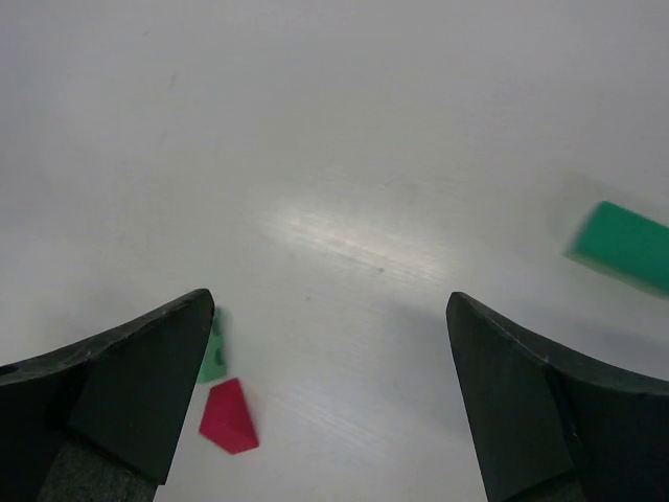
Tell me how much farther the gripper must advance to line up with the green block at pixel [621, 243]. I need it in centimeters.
about 7cm

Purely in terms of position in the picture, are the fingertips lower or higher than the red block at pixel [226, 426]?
higher

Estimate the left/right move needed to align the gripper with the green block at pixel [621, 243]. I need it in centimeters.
16cm to the right

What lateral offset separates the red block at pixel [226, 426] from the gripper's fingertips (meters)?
0.08m to the left

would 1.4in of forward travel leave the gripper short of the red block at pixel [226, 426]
no

